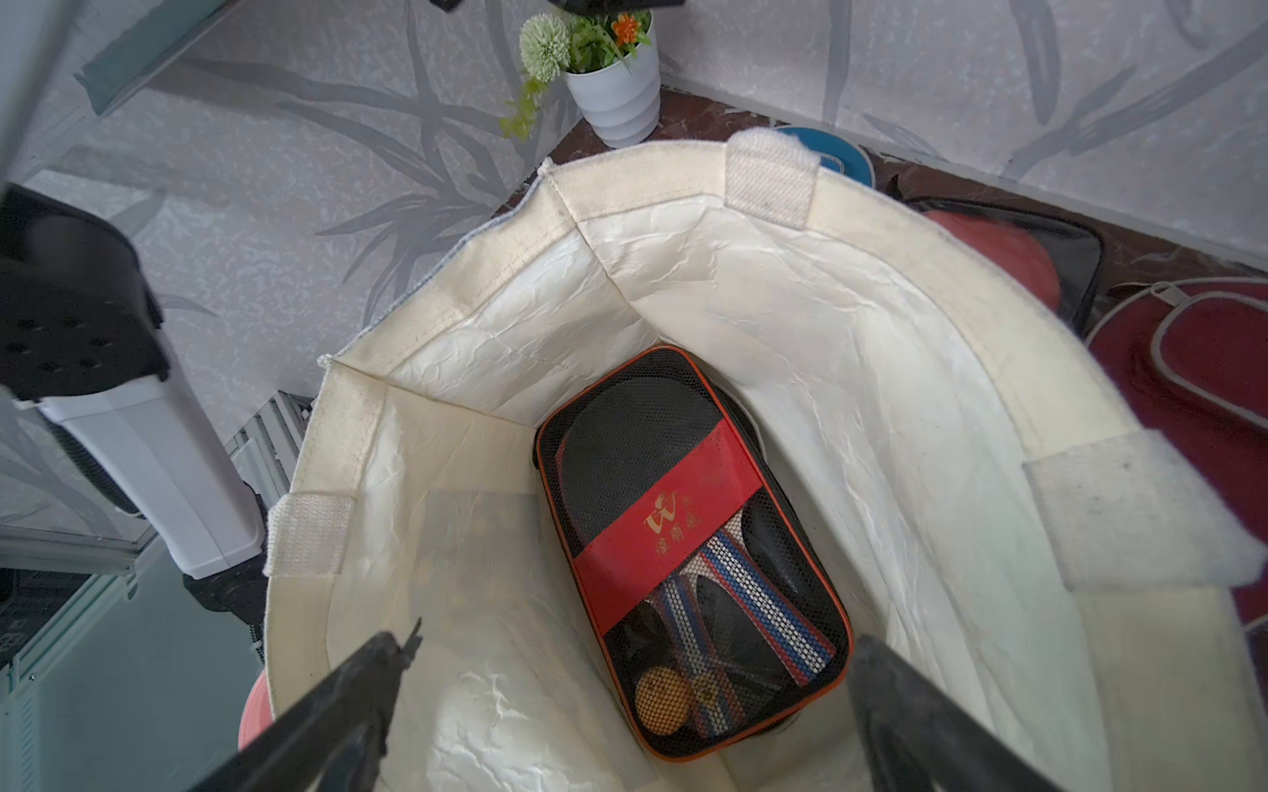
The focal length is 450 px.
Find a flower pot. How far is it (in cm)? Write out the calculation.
Position in the image: (618, 92)
Endpoints: (585, 117), (659, 75)
Apparent span = √((659 − 585)² + (117 − 75)²) = 85 px
Real span ≈ 10.5 cm
Depth = focal length × real span / apparent span = 450 × 10.5 / 85 = 55.6 cm
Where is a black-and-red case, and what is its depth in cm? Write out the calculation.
Position in the image: (720, 622)
Endpoints: (583, 599), (786, 499)
Apparent span = √((786 − 583)² + (599 − 499)²) = 226 px
Real span ≈ 17.1 cm
Depth = focal length × real span / apparent span = 450 × 17.1 / 226 = 34.0 cm
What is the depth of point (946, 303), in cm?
16.2
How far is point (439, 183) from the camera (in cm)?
68.0
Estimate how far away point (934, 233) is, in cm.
15.3
